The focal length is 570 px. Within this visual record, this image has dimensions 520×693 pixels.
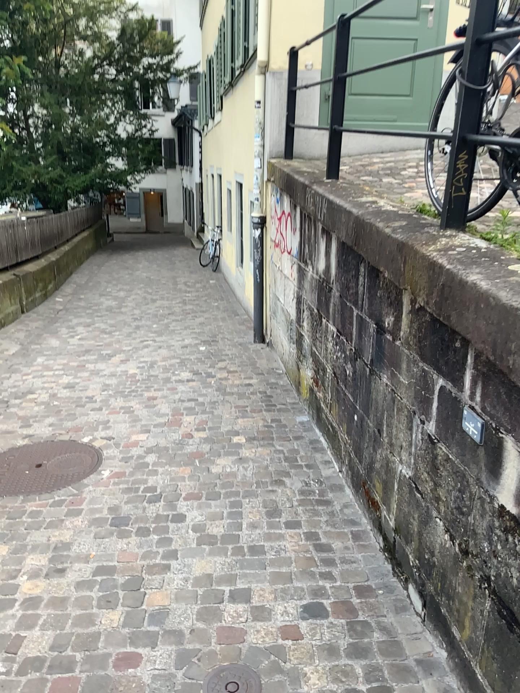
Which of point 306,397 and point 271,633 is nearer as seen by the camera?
point 271,633

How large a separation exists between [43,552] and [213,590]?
33.1 inches

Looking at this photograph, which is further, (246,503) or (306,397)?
(306,397)

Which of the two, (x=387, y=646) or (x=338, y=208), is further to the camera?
(x=338, y=208)

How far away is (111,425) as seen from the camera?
403 cm

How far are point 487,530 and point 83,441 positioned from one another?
2822 mm

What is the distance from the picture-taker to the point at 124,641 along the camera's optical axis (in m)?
2.03

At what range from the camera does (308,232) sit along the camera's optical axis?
3.99m

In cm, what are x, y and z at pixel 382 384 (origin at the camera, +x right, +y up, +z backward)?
(54, -20, -255)

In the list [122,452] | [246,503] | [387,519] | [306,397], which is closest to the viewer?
[387,519]

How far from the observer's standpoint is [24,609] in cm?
222

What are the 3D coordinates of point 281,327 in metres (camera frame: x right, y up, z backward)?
(0.20, 0.10, -4.98)

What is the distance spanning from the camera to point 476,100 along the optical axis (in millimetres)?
2021

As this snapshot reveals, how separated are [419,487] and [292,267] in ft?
8.75

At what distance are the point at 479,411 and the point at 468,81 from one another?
1.19 m

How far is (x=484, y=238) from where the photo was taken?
2.17m

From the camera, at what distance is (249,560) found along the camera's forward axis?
8.23 ft

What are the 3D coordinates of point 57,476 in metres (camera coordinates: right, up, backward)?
(-1.19, -0.81, -3.37)

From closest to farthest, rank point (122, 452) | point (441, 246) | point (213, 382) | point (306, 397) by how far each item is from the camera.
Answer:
1. point (441, 246)
2. point (122, 452)
3. point (306, 397)
4. point (213, 382)

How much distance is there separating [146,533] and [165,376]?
235 centimetres

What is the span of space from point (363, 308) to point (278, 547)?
118 centimetres

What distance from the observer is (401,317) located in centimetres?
225

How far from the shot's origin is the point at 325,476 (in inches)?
129
